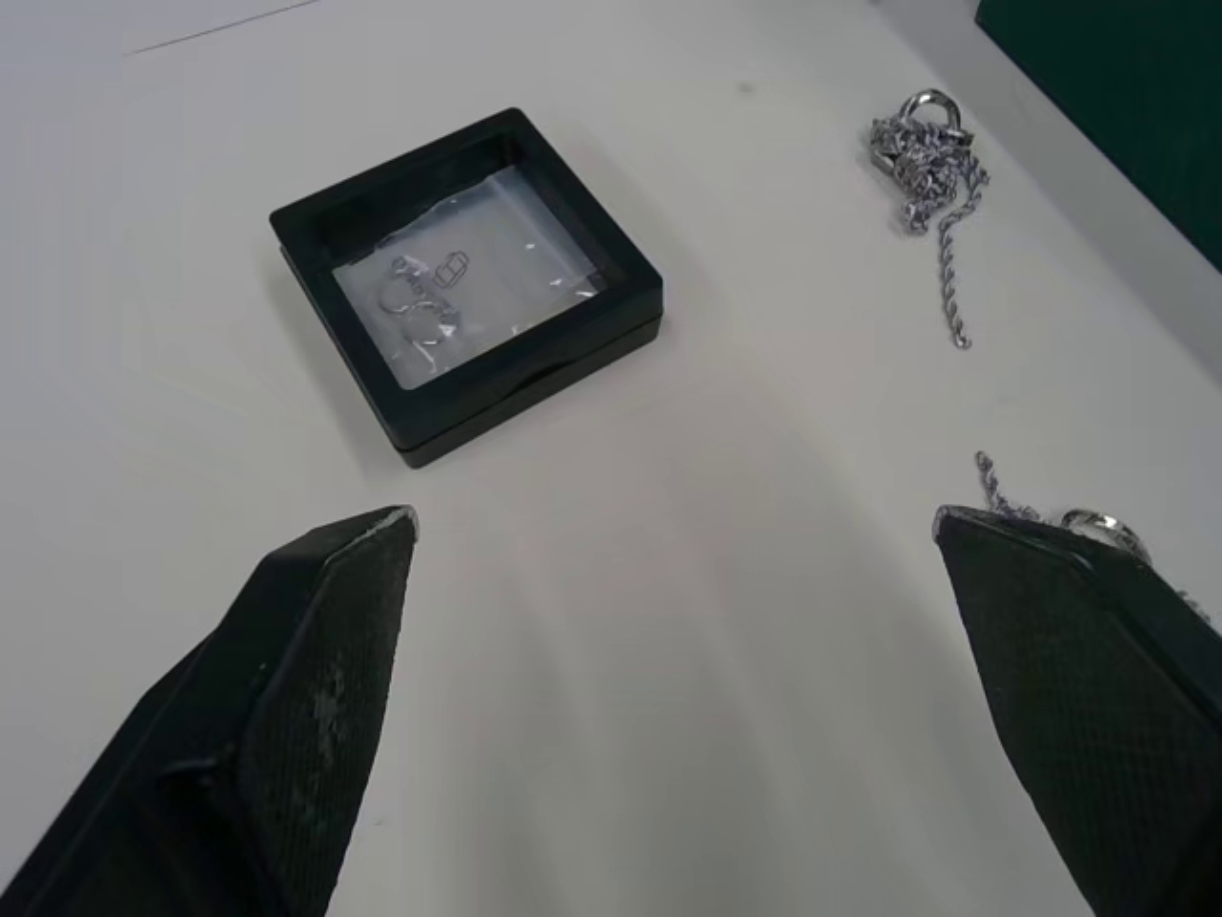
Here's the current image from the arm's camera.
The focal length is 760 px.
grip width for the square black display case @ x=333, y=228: 71 mm
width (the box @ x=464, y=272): 71 mm
